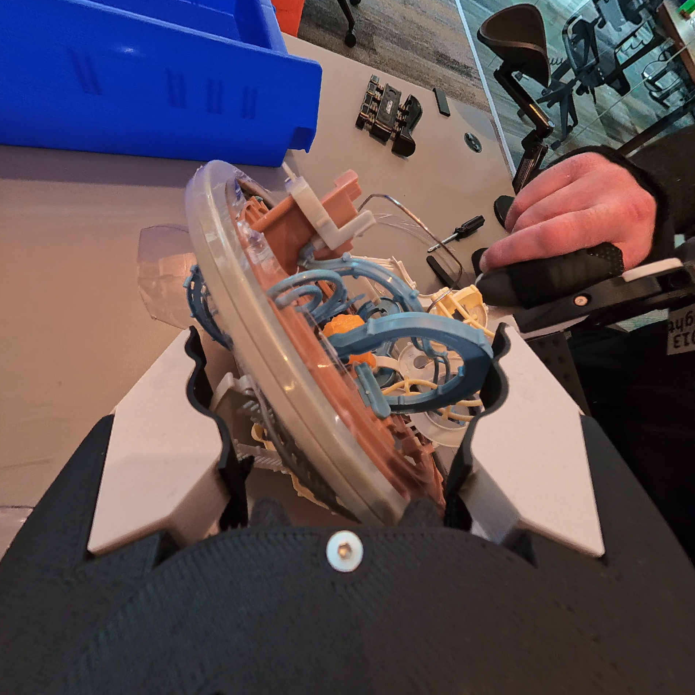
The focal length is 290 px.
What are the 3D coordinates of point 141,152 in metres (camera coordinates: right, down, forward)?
(-0.162, -0.153, 0.230)

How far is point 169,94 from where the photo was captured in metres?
0.193

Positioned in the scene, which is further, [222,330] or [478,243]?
[478,243]

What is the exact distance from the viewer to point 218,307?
8.3 centimetres

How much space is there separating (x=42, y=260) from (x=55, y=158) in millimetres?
81

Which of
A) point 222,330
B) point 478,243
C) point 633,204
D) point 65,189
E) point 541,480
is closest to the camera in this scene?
point 541,480

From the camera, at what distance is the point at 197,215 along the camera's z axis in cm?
9.1

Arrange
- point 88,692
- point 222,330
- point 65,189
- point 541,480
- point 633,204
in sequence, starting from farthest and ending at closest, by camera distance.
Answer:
1. point 65,189
2. point 633,204
3. point 222,330
4. point 541,480
5. point 88,692

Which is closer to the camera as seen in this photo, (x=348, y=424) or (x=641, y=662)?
(x=641, y=662)

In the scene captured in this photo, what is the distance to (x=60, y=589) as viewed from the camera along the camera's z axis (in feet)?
0.157

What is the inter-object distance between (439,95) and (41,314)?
542 millimetres

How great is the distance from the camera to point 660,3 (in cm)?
188.6

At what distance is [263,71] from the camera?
7.61 inches

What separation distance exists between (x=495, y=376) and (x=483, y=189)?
17.09 inches

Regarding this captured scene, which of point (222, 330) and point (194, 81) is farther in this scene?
point (194, 81)

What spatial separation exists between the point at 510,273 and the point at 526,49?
38.4 centimetres

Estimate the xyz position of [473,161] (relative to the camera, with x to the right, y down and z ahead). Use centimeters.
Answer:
(18.7, -27.5, 43.5)

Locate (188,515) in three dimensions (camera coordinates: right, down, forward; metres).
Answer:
(-0.033, 0.035, 0.060)

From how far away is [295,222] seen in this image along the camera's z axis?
115mm

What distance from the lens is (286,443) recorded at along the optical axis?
0.283 feet

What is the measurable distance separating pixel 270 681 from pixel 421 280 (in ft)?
1.075

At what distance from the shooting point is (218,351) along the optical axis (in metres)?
0.221
